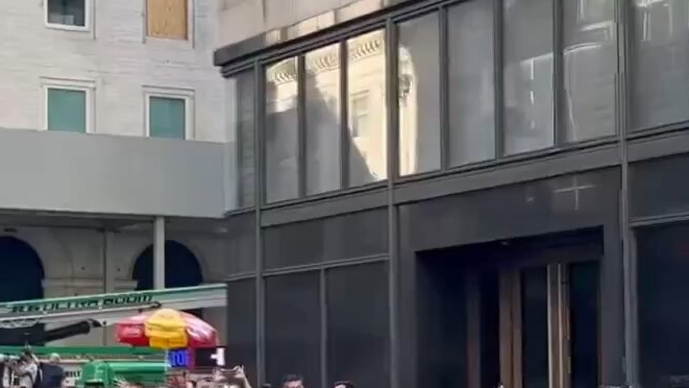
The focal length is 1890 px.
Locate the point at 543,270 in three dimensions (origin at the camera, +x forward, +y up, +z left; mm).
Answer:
(21275, -860, -2234)

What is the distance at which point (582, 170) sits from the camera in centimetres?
1985

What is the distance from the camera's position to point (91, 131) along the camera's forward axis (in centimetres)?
4340

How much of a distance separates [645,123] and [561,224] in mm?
1617

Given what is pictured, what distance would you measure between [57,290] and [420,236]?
856 inches

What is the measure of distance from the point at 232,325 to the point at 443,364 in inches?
188

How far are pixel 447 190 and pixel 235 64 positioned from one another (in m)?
5.69

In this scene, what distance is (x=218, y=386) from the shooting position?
21.8m

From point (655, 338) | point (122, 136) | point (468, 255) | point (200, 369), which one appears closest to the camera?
point (655, 338)

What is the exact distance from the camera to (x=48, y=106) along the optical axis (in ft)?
142

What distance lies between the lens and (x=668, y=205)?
61.2 feet

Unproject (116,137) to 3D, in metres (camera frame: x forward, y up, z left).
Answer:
(39.78, 1.19, 4.80)

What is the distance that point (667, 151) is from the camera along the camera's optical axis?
1868 cm

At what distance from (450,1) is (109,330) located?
19253mm

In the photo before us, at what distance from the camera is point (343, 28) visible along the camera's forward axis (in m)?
24.1

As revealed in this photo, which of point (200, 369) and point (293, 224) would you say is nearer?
point (293, 224)

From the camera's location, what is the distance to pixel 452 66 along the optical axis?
22159 millimetres

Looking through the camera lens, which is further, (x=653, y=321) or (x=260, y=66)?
(x=260, y=66)

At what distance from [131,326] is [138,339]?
32cm

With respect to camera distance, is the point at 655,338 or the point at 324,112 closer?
the point at 655,338

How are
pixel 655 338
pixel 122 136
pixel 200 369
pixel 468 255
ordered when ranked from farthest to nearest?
1. pixel 122 136
2. pixel 200 369
3. pixel 468 255
4. pixel 655 338

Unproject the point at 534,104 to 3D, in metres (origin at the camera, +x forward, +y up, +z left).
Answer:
(20.79, 0.97, -2.07)

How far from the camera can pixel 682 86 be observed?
18.7 meters
